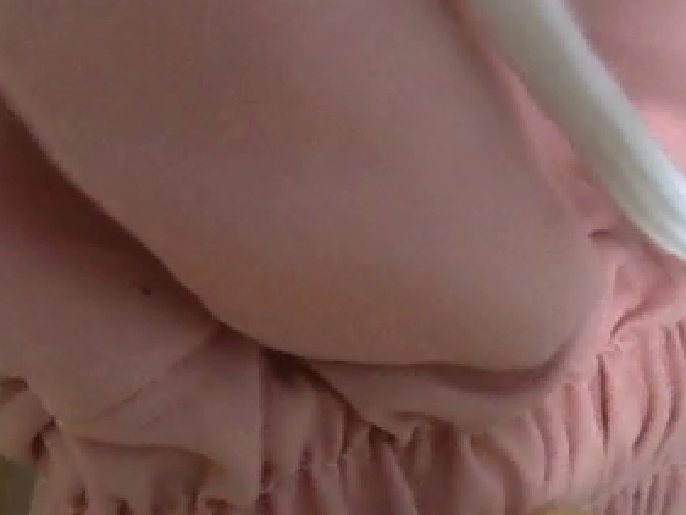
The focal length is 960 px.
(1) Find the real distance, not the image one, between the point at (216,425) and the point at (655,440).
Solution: Best guess: 6.5 cm.
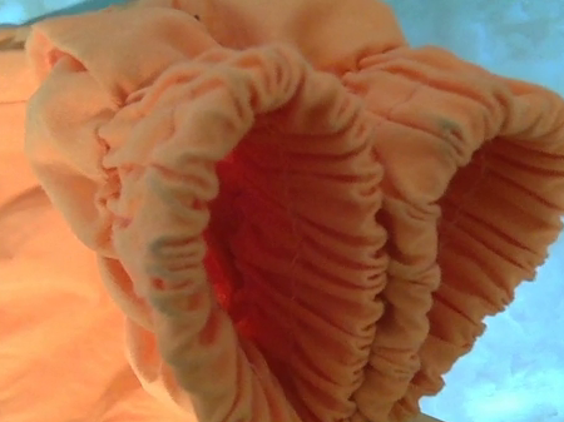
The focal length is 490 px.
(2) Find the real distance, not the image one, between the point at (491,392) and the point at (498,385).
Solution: Best guess: 0.7 cm.
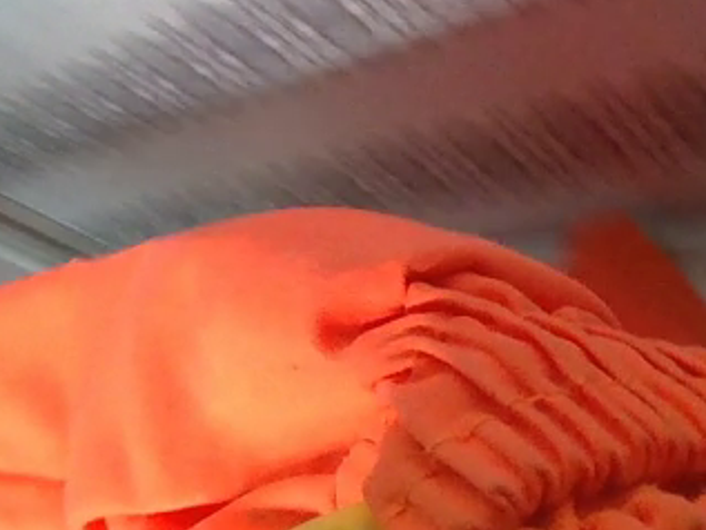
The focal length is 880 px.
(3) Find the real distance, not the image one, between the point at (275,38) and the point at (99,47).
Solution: Best guess: 11.3 cm.
